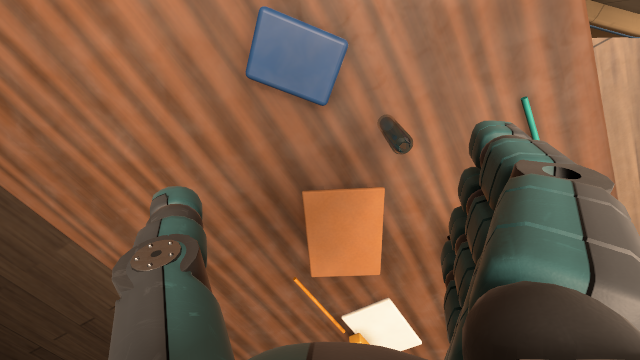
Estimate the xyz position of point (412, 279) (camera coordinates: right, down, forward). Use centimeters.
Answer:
(18.9, 20.4, 54.6)

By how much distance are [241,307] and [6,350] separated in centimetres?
282.6

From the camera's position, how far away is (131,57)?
365mm

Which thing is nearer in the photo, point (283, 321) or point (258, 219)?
point (258, 219)

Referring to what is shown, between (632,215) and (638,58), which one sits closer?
(638,58)

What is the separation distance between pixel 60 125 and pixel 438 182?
60.5 cm

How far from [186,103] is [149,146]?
0.10m

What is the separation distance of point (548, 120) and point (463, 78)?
0.15 meters

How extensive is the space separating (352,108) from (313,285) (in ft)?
1.22

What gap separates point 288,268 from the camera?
0.54 m

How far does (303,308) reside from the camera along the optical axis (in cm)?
59.2

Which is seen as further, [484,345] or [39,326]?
[39,326]

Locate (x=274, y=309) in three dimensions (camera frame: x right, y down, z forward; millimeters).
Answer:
(-102, 289, 595)

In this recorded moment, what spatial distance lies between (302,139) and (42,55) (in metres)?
0.37

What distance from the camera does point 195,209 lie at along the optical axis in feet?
0.52

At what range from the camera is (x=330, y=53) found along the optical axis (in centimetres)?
34.4

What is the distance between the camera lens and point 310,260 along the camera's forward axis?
51.7 centimetres

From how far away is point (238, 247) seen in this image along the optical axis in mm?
515

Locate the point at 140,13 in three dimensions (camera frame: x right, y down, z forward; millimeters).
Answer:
(-230, -213, 342)

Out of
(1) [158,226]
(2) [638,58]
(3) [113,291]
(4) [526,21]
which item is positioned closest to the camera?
(1) [158,226]

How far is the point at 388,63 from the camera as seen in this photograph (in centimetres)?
36.3

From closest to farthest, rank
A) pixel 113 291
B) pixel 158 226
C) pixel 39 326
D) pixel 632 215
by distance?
pixel 158 226 < pixel 632 215 < pixel 113 291 < pixel 39 326

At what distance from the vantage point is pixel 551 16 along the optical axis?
335 mm
